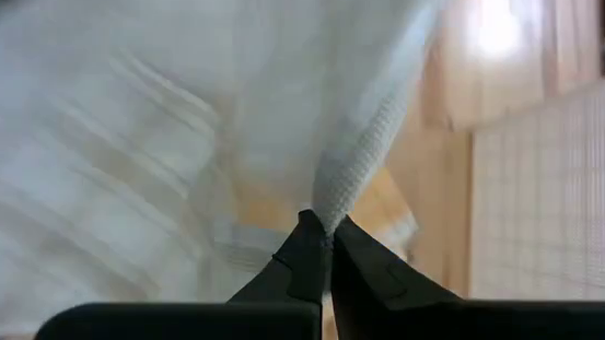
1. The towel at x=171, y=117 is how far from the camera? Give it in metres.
0.305 metres
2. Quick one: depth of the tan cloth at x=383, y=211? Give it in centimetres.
36.6 centimetres
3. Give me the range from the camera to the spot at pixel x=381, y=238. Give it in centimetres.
36.1 centimetres
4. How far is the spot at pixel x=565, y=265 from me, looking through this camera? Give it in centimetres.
30.4 centimetres
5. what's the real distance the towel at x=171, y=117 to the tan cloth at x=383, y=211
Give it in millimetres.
223 millimetres
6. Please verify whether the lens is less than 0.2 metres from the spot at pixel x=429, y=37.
no
